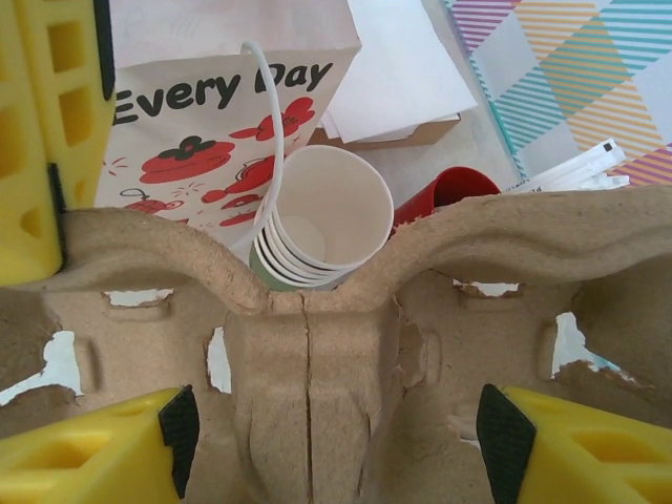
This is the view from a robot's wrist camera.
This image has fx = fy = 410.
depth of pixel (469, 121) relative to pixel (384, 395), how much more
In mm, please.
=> 502 mm
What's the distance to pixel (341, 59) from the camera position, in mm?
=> 213 mm
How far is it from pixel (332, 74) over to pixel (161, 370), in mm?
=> 172 mm
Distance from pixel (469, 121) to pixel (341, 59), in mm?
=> 436 mm
